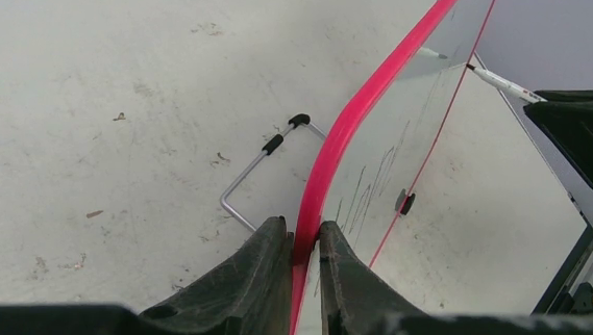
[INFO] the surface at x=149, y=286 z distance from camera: 35.0 centimeters
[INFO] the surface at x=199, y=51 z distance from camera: 47.6 centimeters
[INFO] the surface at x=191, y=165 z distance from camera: 41.4 centimeters
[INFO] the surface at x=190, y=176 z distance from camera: 40.9 centimeters
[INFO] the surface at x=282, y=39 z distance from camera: 55.3 centimeters
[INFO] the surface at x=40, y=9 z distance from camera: 40.4 centimeters
